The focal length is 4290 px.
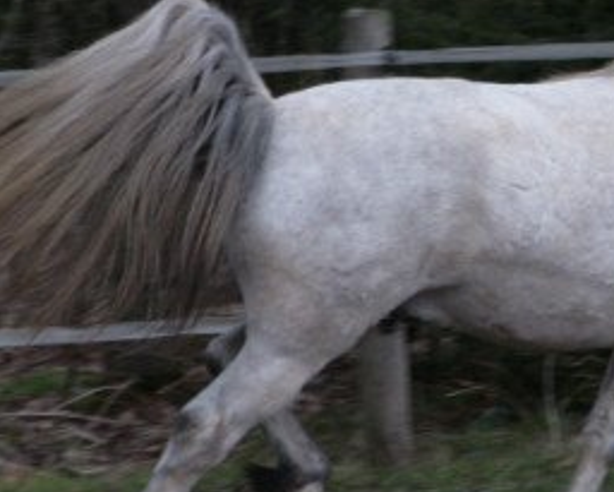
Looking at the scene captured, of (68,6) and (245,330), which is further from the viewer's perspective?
(68,6)

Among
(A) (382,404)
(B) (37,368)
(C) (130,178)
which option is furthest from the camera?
(B) (37,368)

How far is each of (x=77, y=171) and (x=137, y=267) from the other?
30cm

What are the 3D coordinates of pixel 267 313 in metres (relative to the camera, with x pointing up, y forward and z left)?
(-0.18, 11.25, 0.10)

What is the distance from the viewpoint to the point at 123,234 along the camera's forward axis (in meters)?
11.2

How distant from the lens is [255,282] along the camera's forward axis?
11.3m

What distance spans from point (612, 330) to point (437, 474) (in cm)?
267

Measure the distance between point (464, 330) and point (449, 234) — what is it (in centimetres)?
61

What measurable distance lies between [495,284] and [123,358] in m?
5.70

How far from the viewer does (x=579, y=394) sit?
17047 millimetres

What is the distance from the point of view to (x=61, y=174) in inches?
445

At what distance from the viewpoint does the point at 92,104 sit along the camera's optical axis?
1133cm

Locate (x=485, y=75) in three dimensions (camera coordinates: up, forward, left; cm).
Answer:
(67, 1687, -70)

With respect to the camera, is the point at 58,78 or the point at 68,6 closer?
the point at 58,78

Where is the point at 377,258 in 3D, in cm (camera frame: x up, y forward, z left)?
(-3, 1122, -18)

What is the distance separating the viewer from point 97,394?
55.9 feet

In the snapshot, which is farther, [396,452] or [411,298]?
[396,452]

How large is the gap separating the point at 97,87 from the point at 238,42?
52 cm

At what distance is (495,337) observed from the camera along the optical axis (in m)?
11.9

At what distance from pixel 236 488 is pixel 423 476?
632 millimetres

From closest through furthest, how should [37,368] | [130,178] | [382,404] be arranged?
[130,178] < [382,404] < [37,368]

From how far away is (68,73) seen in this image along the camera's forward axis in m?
11.5

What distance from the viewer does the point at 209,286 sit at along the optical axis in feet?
37.3
